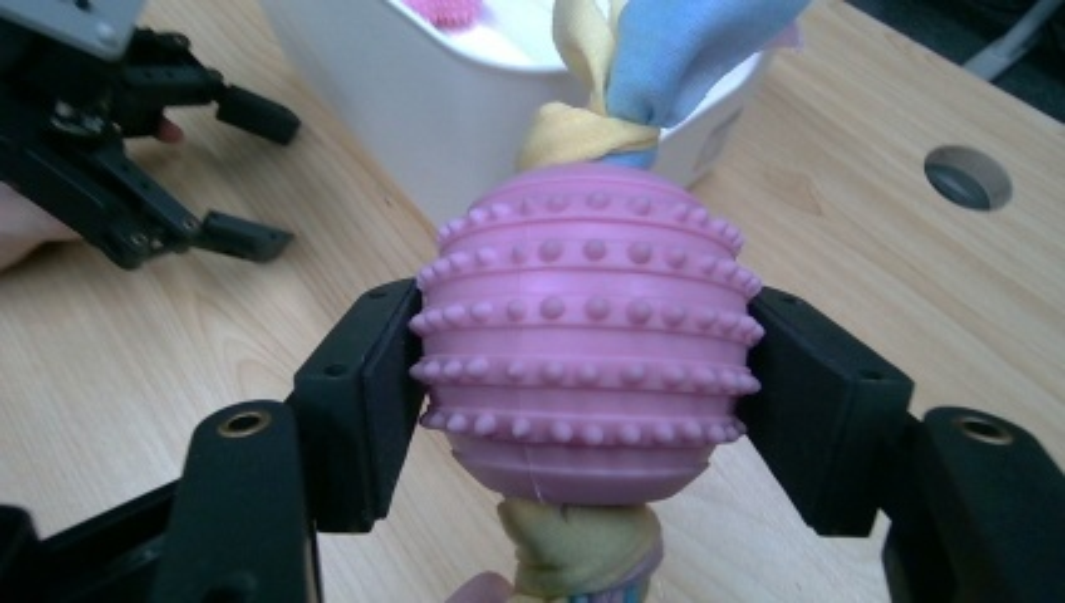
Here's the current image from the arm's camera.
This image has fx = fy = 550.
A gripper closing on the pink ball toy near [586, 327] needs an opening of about 0.051 m.
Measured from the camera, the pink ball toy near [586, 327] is 0.071 m away.
